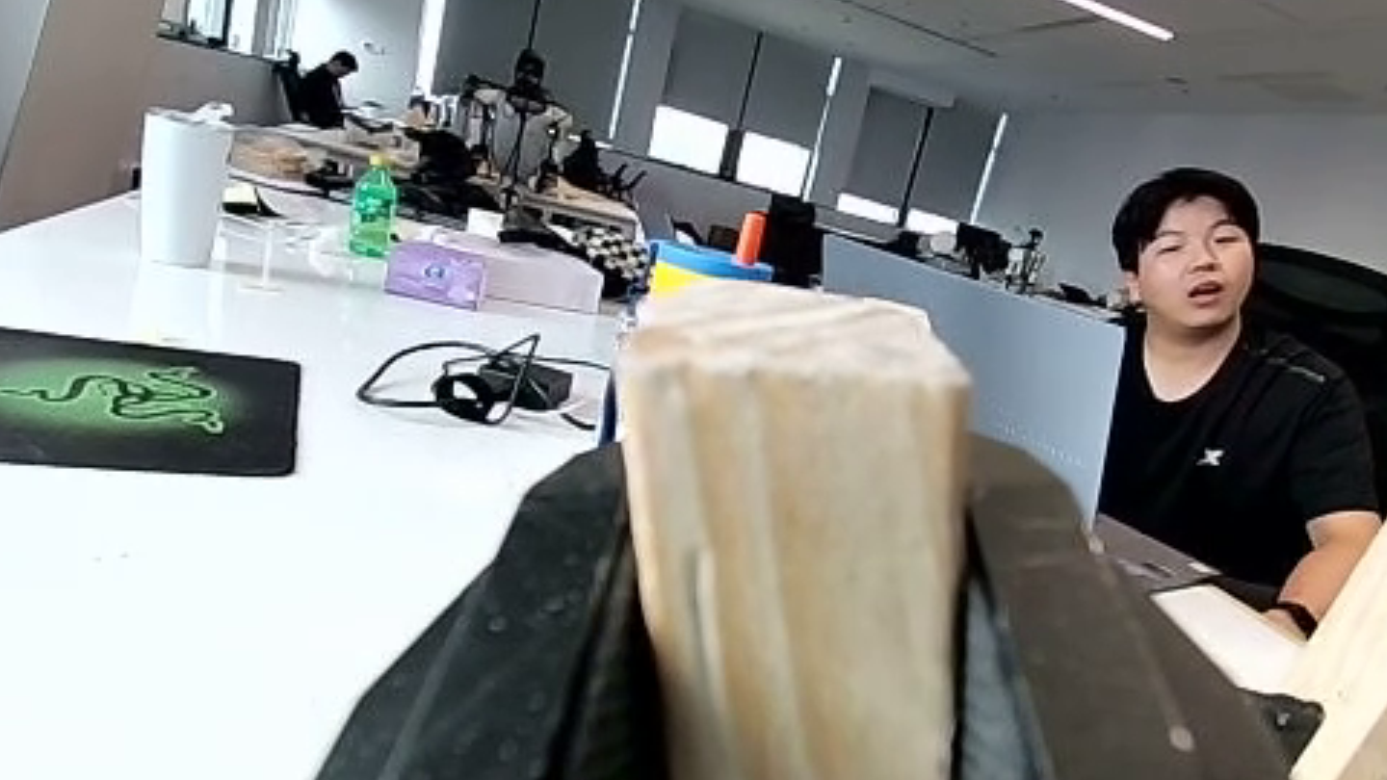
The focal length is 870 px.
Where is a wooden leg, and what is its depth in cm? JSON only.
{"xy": [793, 420], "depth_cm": 6.3}
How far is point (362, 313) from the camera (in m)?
1.020
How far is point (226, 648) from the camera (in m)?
0.394
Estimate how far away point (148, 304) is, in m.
0.836
